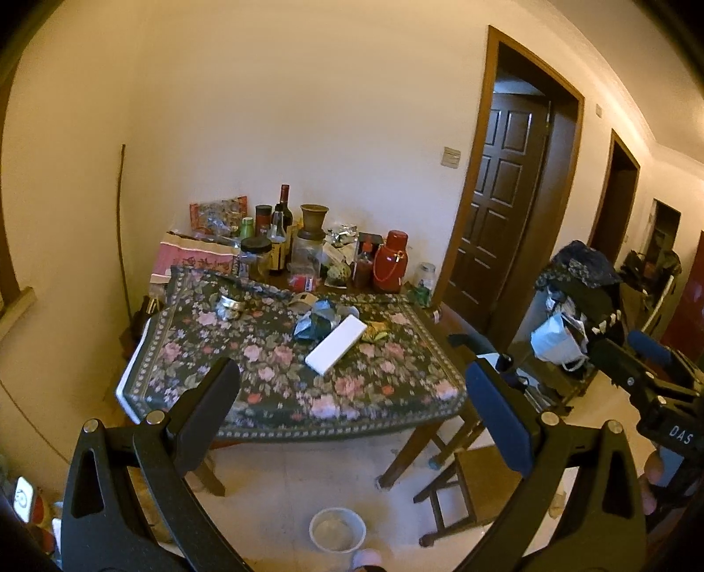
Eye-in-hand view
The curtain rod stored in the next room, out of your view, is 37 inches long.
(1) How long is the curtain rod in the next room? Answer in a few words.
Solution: 37 inches
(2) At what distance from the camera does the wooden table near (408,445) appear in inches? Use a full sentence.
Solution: The wooden table near (408,445) sits 27.8 in from the camera.
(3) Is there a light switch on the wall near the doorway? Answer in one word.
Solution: Yes
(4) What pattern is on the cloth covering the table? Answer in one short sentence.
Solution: It has pink flowers and green leaves on a dark background.
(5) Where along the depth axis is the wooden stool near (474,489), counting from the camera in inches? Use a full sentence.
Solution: The range from the camera to the wooden stool near (474,489) is 20.7 in.
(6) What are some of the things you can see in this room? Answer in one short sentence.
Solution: I can see a covered table, bottles and jars, a red flask, a stool, a white bowl on the floor and a brown door.
